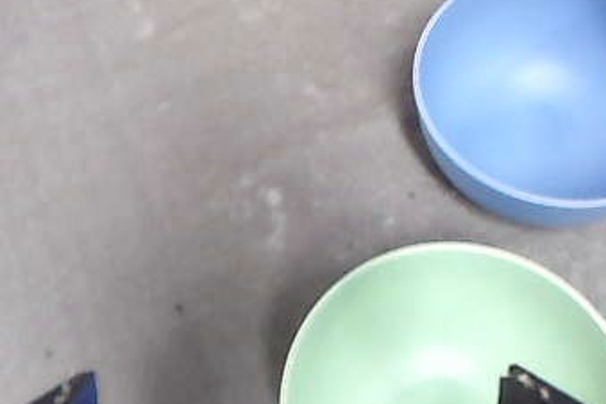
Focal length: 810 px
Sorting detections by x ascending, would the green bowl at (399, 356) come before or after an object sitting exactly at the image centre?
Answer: After
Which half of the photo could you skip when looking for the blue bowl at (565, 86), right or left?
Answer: Left
